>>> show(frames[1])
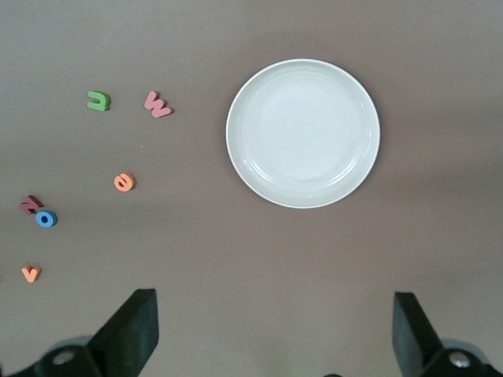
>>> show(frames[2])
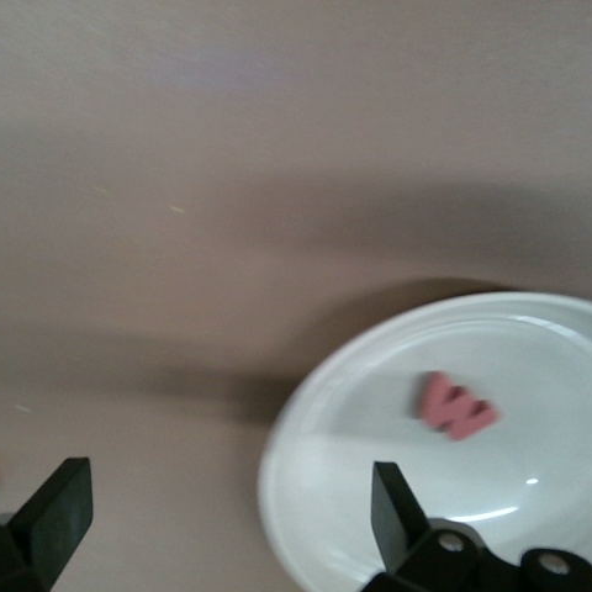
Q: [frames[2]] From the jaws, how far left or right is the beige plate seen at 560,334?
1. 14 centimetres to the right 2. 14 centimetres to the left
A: 1. 14 centimetres to the right
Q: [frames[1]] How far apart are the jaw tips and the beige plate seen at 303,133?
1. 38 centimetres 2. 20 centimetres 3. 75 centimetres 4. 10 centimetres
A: 1. 38 centimetres
